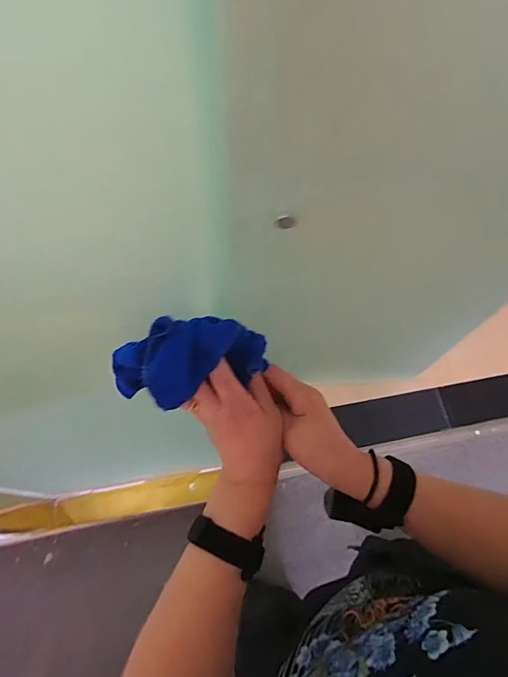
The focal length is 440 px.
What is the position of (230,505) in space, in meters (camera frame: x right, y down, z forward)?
(-0.020, 0.141, 0.374)

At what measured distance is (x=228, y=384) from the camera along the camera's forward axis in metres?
0.357

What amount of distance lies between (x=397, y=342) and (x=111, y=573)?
1.038 m

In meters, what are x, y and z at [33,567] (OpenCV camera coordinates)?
(-0.616, 0.641, 1.234)

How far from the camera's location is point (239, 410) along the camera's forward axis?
36.3cm

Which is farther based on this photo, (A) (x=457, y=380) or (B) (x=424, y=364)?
(A) (x=457, y=380)

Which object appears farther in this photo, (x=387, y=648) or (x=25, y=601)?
(x=25, y=601)

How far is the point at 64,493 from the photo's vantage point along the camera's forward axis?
110.9 centimetres

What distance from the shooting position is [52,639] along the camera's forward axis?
120.0 cm

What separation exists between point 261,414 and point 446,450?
3.783 ft

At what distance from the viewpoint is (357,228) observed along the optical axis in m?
0.807

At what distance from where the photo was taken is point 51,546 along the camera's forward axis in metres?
1.228

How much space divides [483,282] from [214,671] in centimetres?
64.9

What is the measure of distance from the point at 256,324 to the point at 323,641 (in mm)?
688

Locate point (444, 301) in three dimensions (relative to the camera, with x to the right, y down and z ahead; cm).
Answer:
(33.4, -6.5, 77.4)

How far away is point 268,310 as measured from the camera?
95.5 cm

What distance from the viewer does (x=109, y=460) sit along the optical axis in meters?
1.174

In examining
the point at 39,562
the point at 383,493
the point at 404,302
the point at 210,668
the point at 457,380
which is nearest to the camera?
the point at 210,668

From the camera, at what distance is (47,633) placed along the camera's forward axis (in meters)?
1.202

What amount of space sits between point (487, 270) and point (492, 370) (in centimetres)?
86.9

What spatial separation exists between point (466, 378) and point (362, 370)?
0.676 m

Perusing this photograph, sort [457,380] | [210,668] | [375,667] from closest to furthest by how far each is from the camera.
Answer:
[375,667]
[210,668]
[457,380]

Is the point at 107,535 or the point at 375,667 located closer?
the point at 375,667
